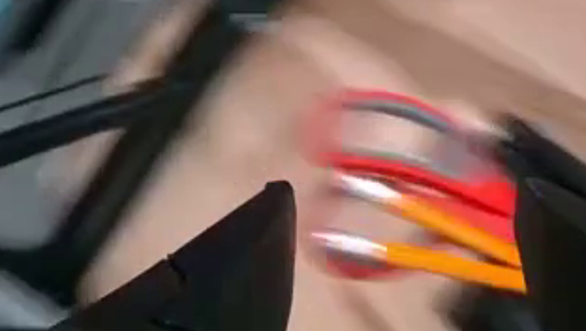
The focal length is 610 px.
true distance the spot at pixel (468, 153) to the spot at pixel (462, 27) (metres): 0.086
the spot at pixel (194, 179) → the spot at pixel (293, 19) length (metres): 0.162
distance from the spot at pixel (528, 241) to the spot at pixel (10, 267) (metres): 0.578
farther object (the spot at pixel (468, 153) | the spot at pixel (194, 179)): spot at pixel (194, 179)
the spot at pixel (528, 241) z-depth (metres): 0.098
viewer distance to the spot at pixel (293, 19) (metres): 0.504
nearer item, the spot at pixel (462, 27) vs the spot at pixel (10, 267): spot at pixel (462, 27)
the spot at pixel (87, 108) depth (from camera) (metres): 0.538
